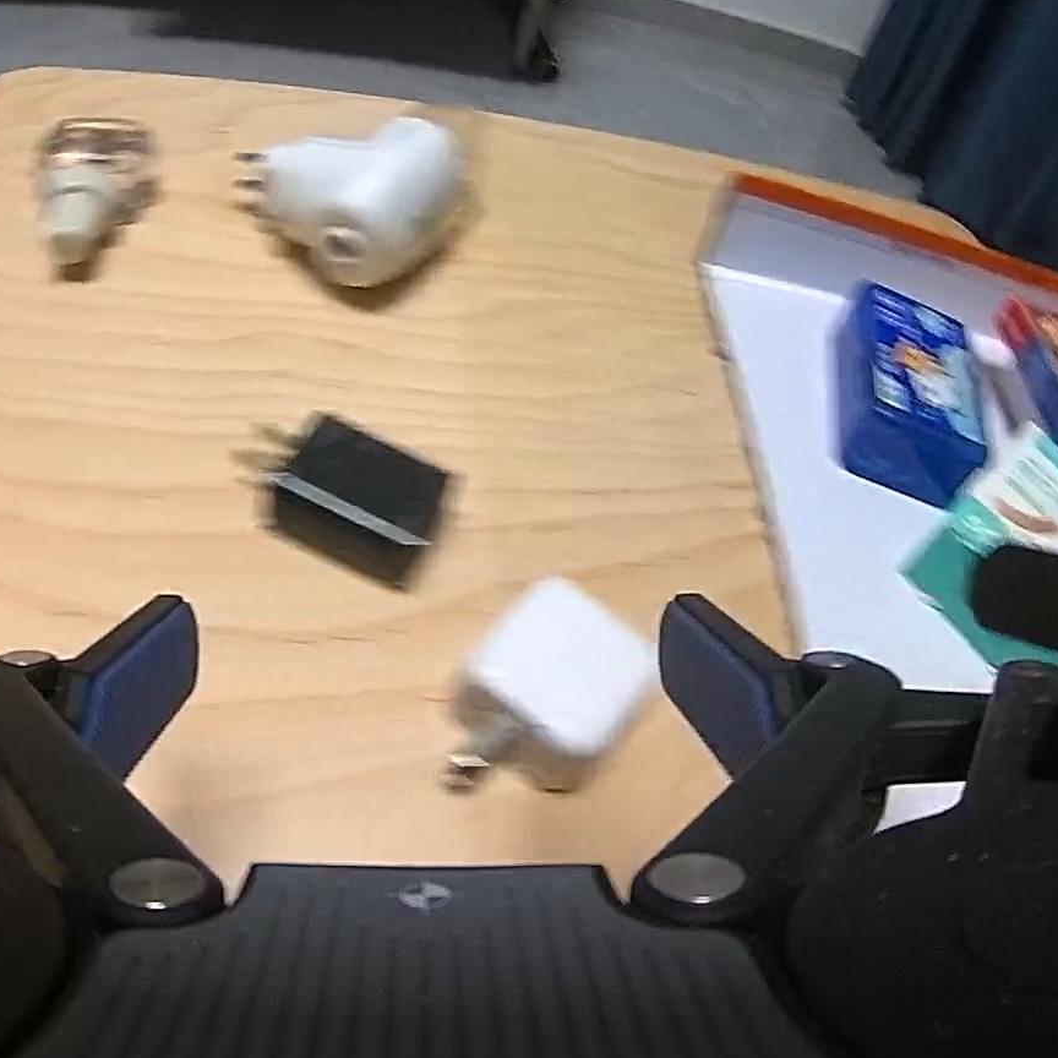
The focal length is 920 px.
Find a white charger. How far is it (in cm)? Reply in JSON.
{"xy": [559, 699], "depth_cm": 20.4}
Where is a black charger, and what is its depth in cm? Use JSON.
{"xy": [363, 497], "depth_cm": 24.3}
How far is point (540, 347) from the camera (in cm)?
33.3
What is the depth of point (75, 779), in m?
0.074
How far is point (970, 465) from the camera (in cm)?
29.4
